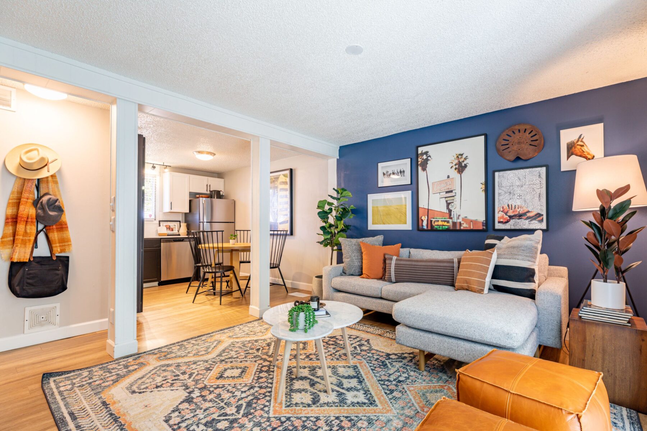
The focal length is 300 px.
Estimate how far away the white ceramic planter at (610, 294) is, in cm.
203.5
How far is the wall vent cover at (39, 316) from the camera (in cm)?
290.6
